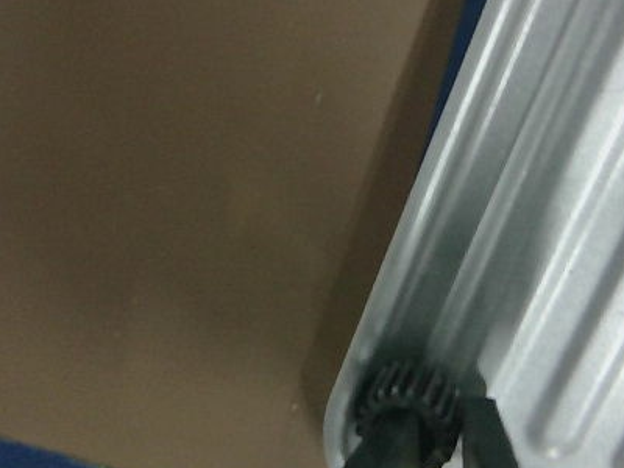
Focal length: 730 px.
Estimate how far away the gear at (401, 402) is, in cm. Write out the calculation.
Real size ~ 2.2 cm
Edges: (367, 382), (458, 437)
Apparent size = sqrt((458 - 367)**2 + (437 - 382)**2) = 106 px
Distance = focal length * real size / apparent size = 730 * 2.2 / 106 = 15.2 cm
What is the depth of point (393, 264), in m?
0.152
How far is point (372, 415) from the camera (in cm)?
15.0
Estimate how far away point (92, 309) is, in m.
0.163
